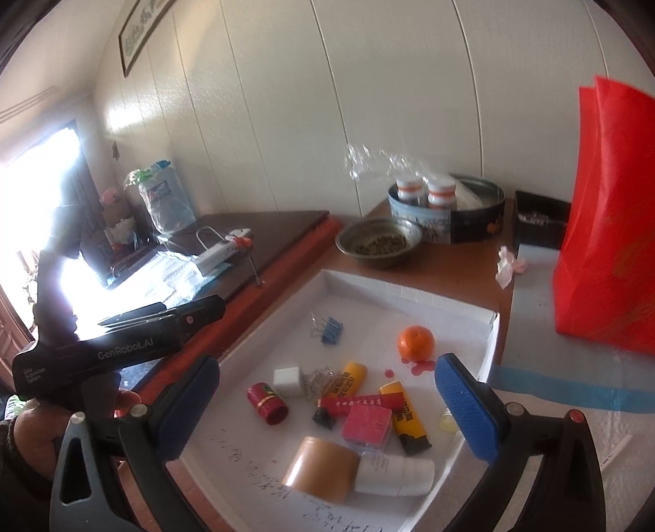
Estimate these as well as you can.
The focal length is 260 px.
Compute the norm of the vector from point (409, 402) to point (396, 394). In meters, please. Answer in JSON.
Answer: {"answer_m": 0.02}
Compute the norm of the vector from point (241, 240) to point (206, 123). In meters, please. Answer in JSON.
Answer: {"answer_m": 0.70}
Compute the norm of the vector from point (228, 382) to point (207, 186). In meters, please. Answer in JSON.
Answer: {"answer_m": 1.26}
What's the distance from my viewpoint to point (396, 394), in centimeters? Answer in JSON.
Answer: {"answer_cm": 21}
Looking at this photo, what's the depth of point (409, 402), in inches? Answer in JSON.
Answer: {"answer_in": 8}
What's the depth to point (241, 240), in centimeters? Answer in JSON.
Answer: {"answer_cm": 78}
